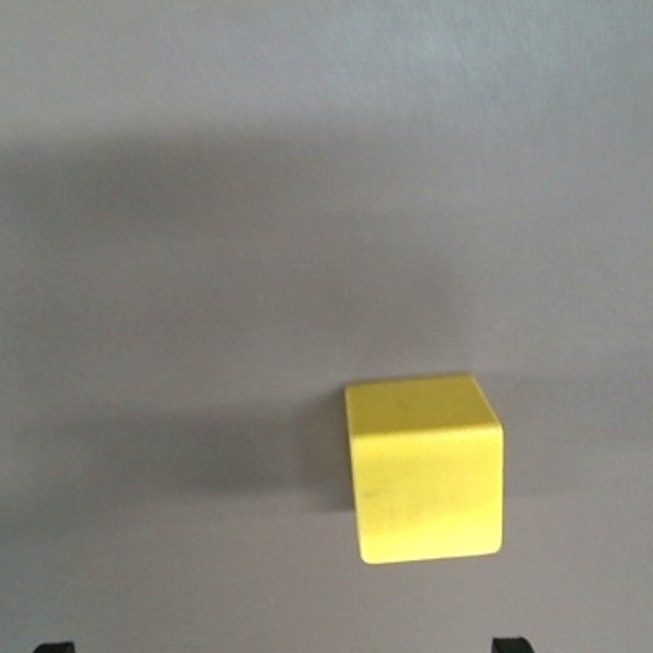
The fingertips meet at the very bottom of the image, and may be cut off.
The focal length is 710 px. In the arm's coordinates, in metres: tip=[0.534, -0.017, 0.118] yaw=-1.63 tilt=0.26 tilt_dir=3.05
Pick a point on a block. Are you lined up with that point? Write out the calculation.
Block: pixel (422, 470)
Where the gripper would land: (302, 445)
Error right in the image ≈ 0.038 m
Error up in the image ≈ 0.014 m, ignoring height (the point only appears below the landing spot because of the viewpoint)
Image right, in the arm's axes = (cos(yaw), sin(yaw)) = (cos(-1.63), sin(-1.63)) = (-0.059, -0.998)
Image up, in the arm's axes = (-sin(yaw), cos(yaw)) = (0.998, -0.059)
Move = error right × image right + error up × image up = 0.038 × (-0.059, -0.998) + 0.014 × (0.998, -0.059) = (0.012, -0.039) m
Target = tip + move = (0.534, -0.017) + (0.012, -0.039) = (0.546, -0.056) m
Length of the move = √(0.012² + (-0.039)²) = 0.041 m
Lined up (within 0.02 m)? 0.041 ≥ 0.02, so no
